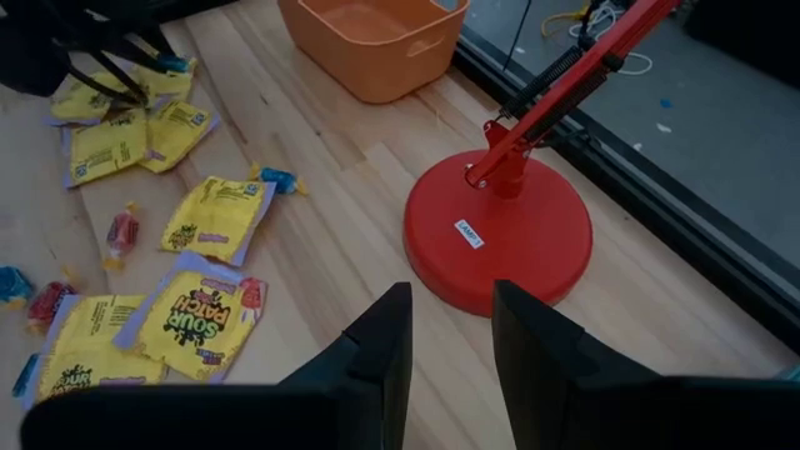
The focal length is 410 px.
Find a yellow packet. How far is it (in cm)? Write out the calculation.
Position in the image: (104, 148)
Opposite edges: (68, 157), (146, 135)
Apparent size = √((146 − 68)² + (157 − 135)²) = 81 px
Physical size ≈ 7.2 cm
Depth = focal length × physical size ÷ apparent size = 410 × 7.2 ÷ 81 = 36.4 cm
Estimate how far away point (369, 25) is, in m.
0.493
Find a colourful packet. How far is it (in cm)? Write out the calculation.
Position in the image: (188, 330)
Opposite edges: (170, 366), (213, 264)
Apparent size = √((213 − 170)² + (366 − 264)²) = 111 px
Physical size ≈ 7.4 cm
Depth = focal length × physical size ÷ apparent size = 410 × 7.4 ÷ 111 = 27.3 cm
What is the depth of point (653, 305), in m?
0.303
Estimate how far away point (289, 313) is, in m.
0.296
